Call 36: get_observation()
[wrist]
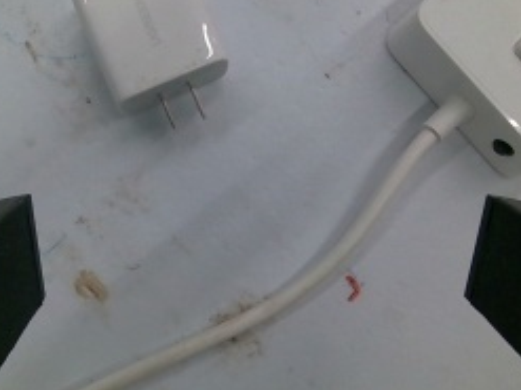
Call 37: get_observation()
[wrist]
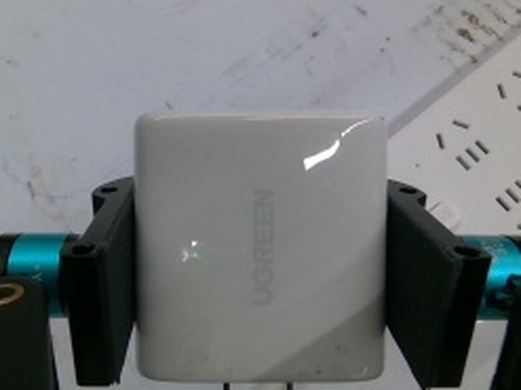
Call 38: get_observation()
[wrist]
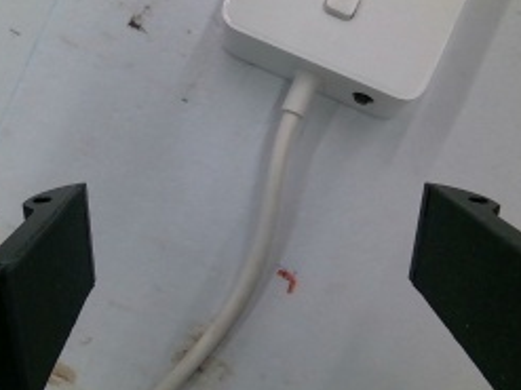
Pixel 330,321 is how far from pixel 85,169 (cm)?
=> Around 13.1 cm.
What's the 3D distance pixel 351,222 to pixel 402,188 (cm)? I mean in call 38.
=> Around 2.7 cm.
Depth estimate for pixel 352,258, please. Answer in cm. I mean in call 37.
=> Around 8.7 cm.
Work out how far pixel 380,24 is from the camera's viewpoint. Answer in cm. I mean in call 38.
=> Around 18.5 cm.
